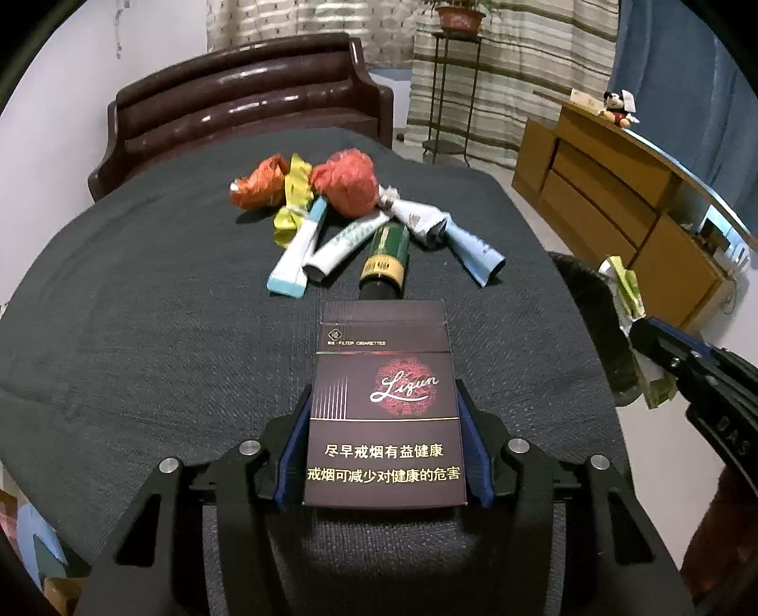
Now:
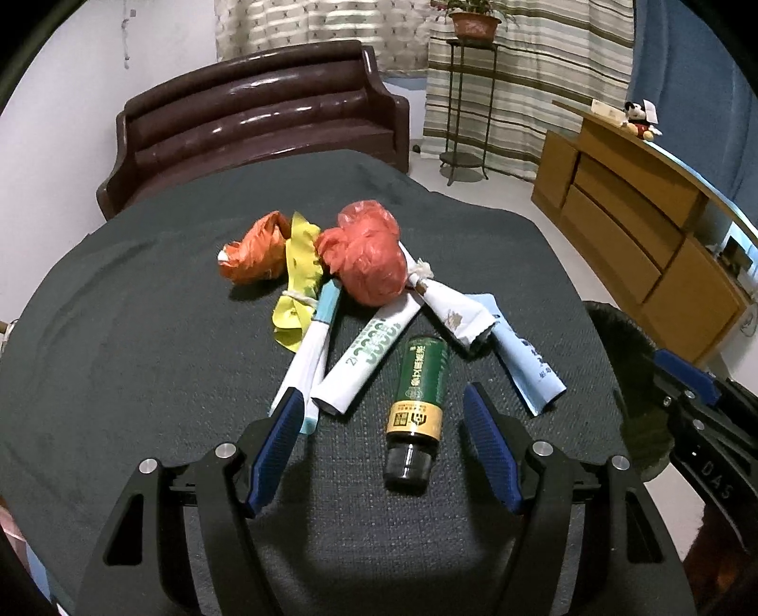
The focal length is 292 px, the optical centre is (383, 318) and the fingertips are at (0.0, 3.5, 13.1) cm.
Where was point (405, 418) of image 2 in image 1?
[373, 265]
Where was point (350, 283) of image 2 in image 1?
[334, 196]
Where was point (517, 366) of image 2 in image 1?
[465, 251]
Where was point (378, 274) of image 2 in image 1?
[356, 185]
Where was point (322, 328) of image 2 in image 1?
[312, 224]
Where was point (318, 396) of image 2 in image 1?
[307, 264]
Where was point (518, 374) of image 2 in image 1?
[467, 257]
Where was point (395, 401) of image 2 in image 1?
[367, 260]
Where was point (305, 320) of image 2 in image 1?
[299, 223]
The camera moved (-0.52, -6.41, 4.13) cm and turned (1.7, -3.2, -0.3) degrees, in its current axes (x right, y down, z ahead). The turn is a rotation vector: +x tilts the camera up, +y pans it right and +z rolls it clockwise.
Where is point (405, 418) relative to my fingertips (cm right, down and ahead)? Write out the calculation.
Same point in image 1: (373, 265)
Lens distortion: small
With the camera's turn undone = (373, 265) rotated by (-1.7, 3.2, 0.3) degrees = (390, 274)
Shift in y = 274 - 418 = -144 px
Pixels from centre = 274 - 318 = -44 px
Depth = (focal length · move down - pixels from centre · move ahead) / shift = (292 · (-6.41) - (-44) · 4.13) / (-144) = (-1871.72 - (-181.72)) / (-144) = -1690 / (-144) = 11.7 cm
Right of the camera ≈ 1.0 cm
Down from the camera ≈ 4.2 cm
Offset = (right, down, depth) - fingertips = (1.0, 4.2, 11.7) - (0.0, 3.5, 13.1) = (1.0, 0.7, -1.4) cm
Would closing now pinch that exact spot? yes
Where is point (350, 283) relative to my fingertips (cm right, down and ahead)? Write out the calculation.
Same point in image 1: (334, 196)
Lens distortion: too large to triangulate
Depth ≈ 15.6 cm
Right of the camera = (x - centre x) · depth / focal length = (350 - 383) · 15.6 / 292 = -1.8 cm
Down from the camera = (y - centre y) · depth / focal length = (283 - 318) · 15.6 / 292 = -1.9 cm
Offset = (right, down, depth) - fingertips = (-1.8, -1.9, 15.6) - (0.0, 3.5, 13.1) = (-1.8, -5.4, 2.5) cm
Would closing now pinch that exact spot? no
